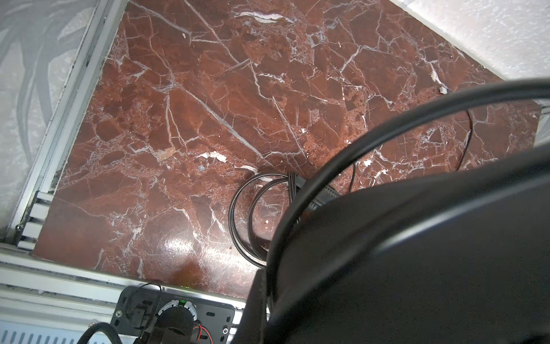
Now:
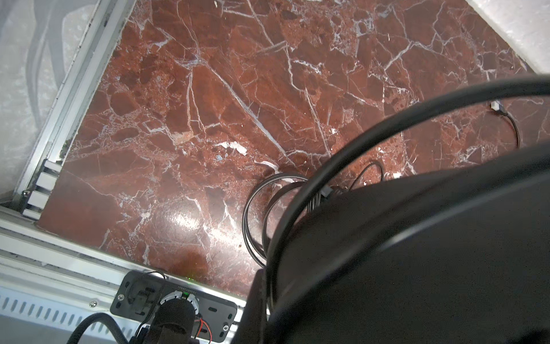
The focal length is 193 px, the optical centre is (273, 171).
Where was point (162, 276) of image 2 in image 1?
[158, 287]
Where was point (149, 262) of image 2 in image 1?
[145, 276]
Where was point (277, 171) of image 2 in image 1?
[256, 173]
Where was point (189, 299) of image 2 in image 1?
[186, 306]
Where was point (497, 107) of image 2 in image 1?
[445, 91]
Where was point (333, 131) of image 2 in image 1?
[303, 130]
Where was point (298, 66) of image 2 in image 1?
[263, 78]
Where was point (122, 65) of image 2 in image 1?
[105, 96]
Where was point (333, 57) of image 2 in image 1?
[293, 67]
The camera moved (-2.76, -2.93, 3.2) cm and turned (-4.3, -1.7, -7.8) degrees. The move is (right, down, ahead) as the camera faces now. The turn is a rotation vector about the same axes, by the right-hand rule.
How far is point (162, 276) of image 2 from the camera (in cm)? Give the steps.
Match in image 1: (158, 287)
Lens distortion: small, but non-square pixels can throw off triangulation
Depth: about 33.0 cm
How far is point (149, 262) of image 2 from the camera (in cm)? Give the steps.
Match in image 1: (145, 276)
Lens distortion: small, but non-square pixels can throw off triangulation
Depth: about 32.9 cm
